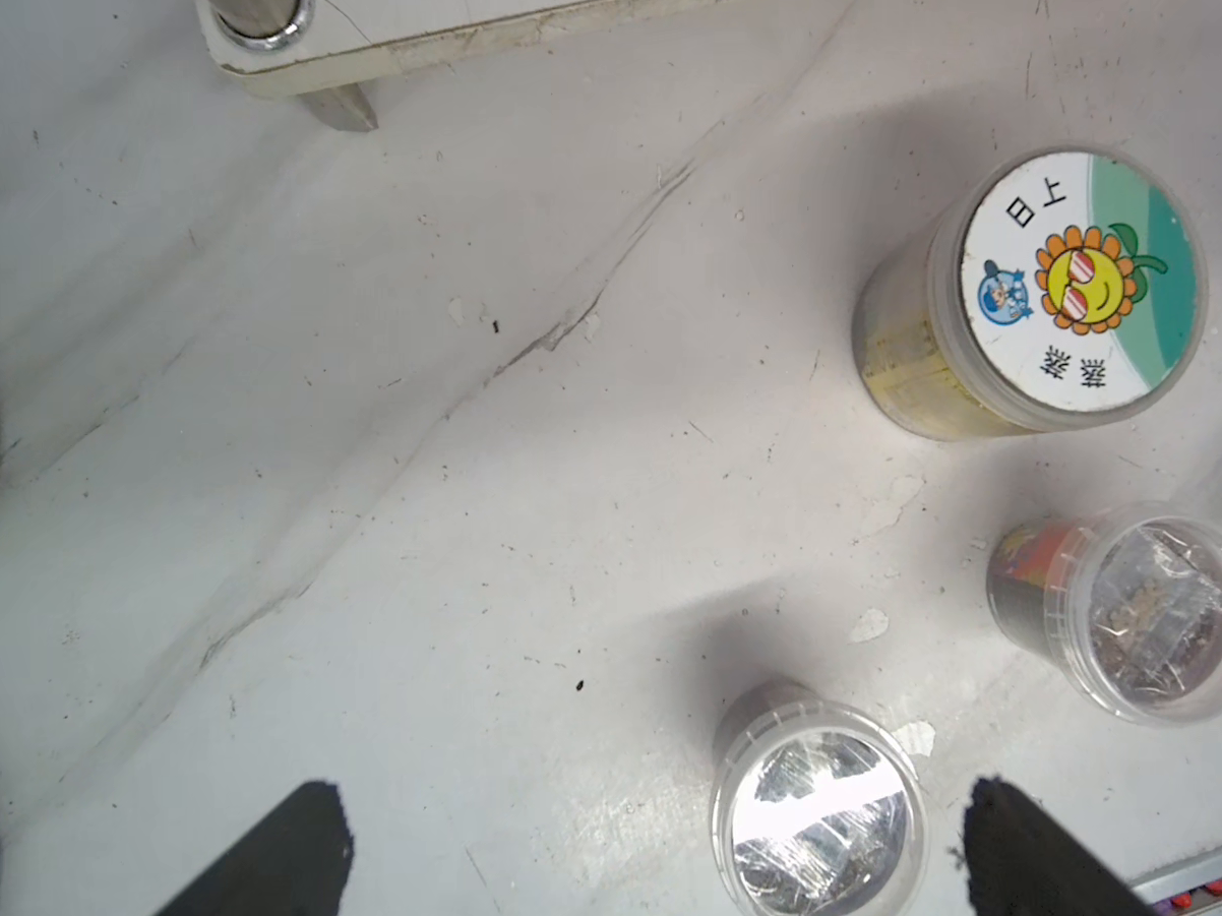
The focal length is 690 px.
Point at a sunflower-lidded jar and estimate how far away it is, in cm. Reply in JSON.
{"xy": [1030, 321], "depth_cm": 20.6}
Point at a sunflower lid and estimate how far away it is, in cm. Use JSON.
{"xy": [1078, 257], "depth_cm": 20.8}
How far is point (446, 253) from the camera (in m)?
0.282
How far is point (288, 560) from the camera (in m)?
0.271
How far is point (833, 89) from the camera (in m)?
0.297
